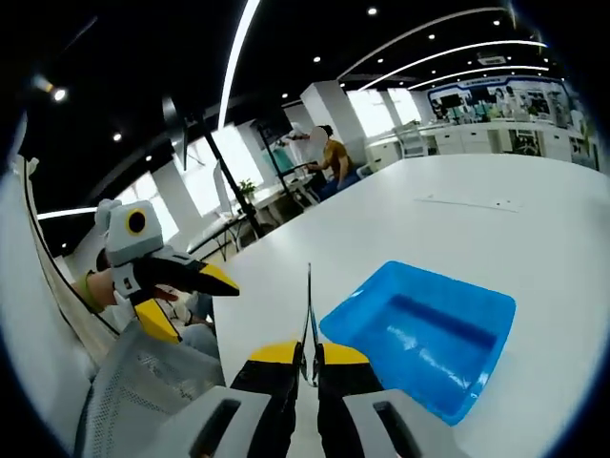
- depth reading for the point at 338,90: 3.28 meters
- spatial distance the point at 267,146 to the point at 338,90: 2.91 meters
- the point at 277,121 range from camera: 1.63 meters
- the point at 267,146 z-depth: 1.79 meters
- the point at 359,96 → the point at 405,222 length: 5.51 meters
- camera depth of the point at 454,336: 0.15 meters
